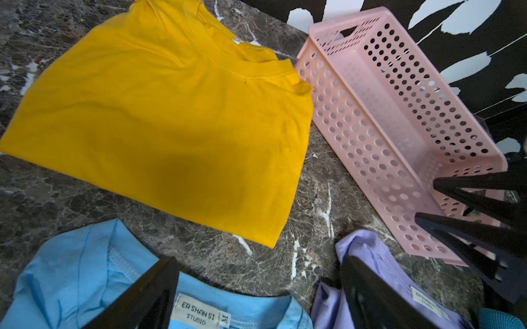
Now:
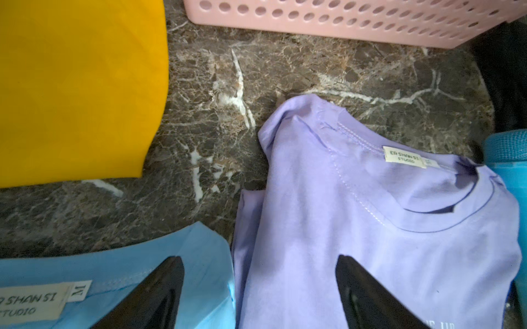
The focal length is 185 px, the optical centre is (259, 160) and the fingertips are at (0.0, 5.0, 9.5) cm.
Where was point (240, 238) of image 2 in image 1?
[321, 322]
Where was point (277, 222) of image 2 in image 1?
[351, 323]
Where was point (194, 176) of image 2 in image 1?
[293, 259]
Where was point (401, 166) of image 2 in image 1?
[424, 307]
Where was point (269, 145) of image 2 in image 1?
[343, 256]
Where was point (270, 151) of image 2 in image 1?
[344, 261]
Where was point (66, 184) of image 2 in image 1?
[224, 233]
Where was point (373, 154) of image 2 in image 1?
[404, 289]
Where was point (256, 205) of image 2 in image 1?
[336, 301]
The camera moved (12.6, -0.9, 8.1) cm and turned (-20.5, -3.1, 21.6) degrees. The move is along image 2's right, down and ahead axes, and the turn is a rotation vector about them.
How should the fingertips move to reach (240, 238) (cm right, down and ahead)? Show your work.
Same point in image 1: (321, 322)
Lens distortion: small
With the camera's turn undone = (321, 322) rotated by (20.5, 3.1, -21.6) degrees = (356, 205)
Disparity in x = 356 − 240 = 116 px
Pixels from centre = 356 − 259 = 97 px
Depth = (focal length × move right − pixels from centre × move ahead) / disparity = (185 × 12.6 − 97 × 8.1) / 116 = (2331 − 785.7) / 116 = 1545.3 / 116 = 13.3 cm
Right of the camera ≈ -1.4 cm
Down from the camera ≈ 5.3 cm
From the fingertips = (right, down, depth) − fingertips = (-1.4, 5.3, 13.3) − (0.0, 5.0, 9.5) = (-1.4, 0.3, 3.8) cm
Is that point where the fingertips would close? no
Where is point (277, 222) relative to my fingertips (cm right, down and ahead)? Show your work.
Same point in image 1: (351, 323)
Lens distortion: small
With the camera's turn undone = (351, 323) rotated by (20.5, 3.1, -21.6) degrees = (381, 198)
Disparity in x = 381 − 277 = 104 px
Pixels from centre = 381 − 259 = 122 px
Depth = (focal length × move right − pixels from centre × move ahead) / disparity = (185 × 12.6 − 122 × 8.1) / 104 = (2331 − 988.2) / 104 = 1342.8 / 104 = 12.9 cm
Right of the camera ≈ 1.2 cm
Down from the camera ≈ 4.1 cm
From the fingertips = (right, down, depth) − fingertips = (1.2, 4.1, 12.9) − (0.0, 5.0, 9.5) = (1.2, -0.9, 3.4) cm
Is that point where the fingertips would close? no
